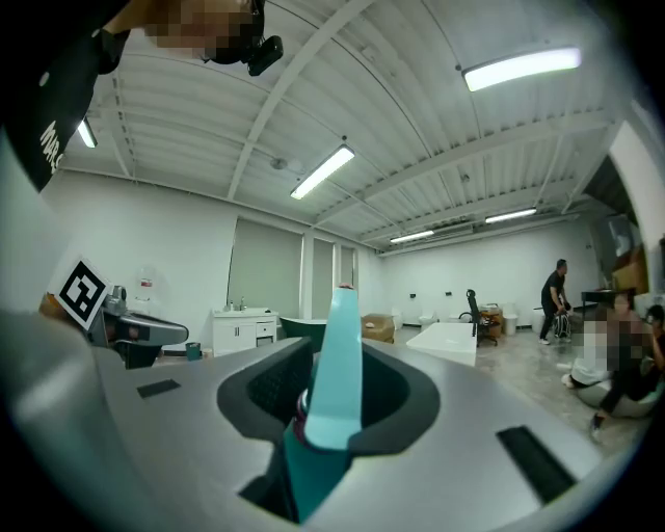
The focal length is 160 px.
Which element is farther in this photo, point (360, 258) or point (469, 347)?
point (360, 258)

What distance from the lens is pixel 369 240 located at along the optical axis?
14.543 feet

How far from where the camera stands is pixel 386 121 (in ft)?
4.136

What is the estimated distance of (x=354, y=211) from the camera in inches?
127.50

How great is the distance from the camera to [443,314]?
3.612m

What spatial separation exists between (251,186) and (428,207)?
3402mm

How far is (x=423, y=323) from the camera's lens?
12.056ft

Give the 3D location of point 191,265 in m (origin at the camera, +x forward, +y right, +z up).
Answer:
(1.974, -2.234, -0.026)

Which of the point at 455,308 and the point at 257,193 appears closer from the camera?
the point at 257,193

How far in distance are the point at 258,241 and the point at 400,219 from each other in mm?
3204

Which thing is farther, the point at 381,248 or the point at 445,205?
the point at 381,248

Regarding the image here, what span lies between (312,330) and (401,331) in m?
2.571

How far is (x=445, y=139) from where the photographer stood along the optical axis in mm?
1337

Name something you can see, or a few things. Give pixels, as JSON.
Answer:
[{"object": "spray bottle", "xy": [334, 367]}]

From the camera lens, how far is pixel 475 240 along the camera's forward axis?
3154 mm

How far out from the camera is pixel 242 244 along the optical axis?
263.5 cm

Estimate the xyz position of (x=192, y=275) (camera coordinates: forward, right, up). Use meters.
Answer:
(1.964, -2.202, -0.188)

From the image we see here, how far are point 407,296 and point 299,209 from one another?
3.847 m
